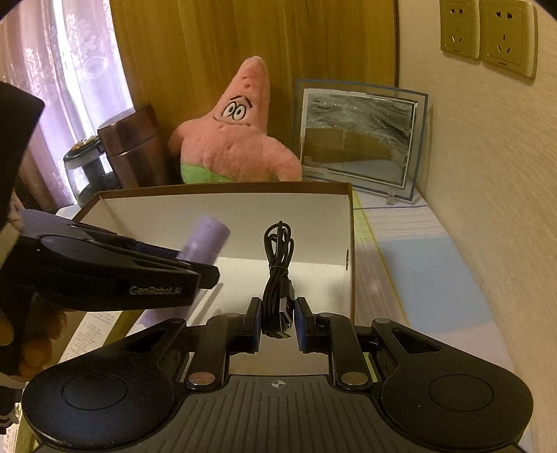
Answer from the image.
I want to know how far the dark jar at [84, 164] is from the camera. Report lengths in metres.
0.367 metres
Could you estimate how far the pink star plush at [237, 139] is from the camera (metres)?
0.350 metres
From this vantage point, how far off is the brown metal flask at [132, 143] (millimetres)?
353 millimetres
